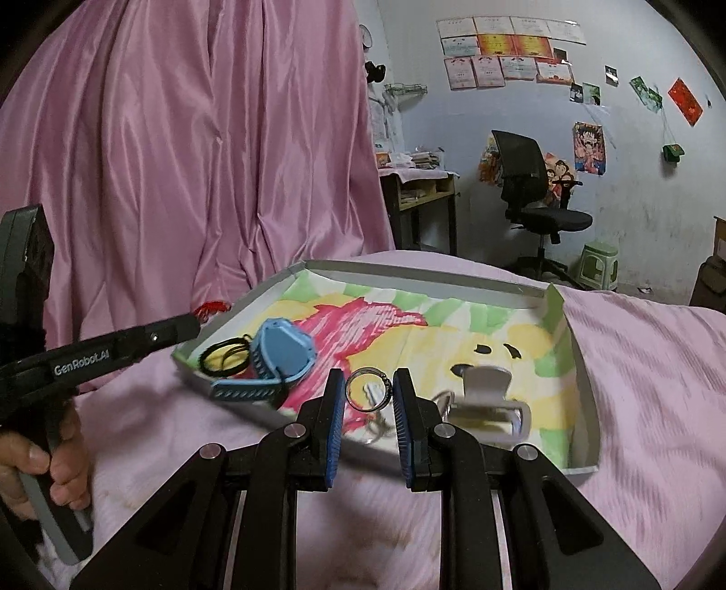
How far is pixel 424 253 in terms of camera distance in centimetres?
54.9

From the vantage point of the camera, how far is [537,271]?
1.507 meters

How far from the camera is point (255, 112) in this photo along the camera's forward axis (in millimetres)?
690

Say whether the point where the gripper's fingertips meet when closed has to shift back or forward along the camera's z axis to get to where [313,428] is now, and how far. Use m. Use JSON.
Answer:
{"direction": "back", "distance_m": 0.051}

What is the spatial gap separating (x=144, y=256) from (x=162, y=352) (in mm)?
193

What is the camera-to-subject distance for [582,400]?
6.05 inches

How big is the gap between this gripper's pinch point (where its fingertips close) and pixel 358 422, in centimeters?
7.6

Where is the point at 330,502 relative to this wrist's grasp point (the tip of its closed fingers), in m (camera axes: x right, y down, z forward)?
(-0.022, 0.079, 0.005)

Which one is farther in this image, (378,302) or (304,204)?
(304,204)

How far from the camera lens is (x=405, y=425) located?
0.082m

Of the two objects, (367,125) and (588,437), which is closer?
(588,437)

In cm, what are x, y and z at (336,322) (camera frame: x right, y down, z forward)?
(-3.1, 1.8, 30.8)

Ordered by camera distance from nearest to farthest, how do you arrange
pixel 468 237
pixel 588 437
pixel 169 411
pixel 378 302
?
pixel 588 437
pixel 169 411
pixel 378 302
pixel 468 237

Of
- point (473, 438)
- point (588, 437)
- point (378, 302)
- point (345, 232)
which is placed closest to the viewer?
point (473, 438)

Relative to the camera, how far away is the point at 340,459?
0.531 ft

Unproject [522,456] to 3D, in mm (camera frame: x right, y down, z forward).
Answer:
(44, 42, 60)

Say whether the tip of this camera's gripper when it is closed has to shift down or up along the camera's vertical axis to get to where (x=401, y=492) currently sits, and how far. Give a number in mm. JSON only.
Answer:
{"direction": "down", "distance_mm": 75}

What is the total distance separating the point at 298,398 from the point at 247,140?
81.4 cm

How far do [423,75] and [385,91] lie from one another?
1.192 ft

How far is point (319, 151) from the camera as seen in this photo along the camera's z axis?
0.903 meters

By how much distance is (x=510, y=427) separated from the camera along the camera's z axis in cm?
14.6

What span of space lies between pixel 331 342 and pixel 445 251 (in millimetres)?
1907

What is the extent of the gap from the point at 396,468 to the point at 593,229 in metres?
2.107

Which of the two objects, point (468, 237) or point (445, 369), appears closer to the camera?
point (445, 369)

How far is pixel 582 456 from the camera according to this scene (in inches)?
4.69

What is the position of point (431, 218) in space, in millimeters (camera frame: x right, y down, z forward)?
(493, -653, 1974)

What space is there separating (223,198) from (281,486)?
0.832 meters
